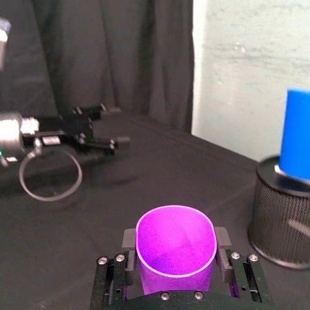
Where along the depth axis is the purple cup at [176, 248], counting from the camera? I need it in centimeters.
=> 17.5 cm.
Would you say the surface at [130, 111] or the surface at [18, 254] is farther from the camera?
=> The surface at [130, 111].
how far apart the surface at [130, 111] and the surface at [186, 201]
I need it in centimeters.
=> 52.0 cm.
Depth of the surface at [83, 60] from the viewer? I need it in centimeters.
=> 78.0 cm.
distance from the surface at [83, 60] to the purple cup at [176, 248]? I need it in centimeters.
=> 74.0 cm.
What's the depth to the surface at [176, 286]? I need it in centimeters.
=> 13.8 cm.
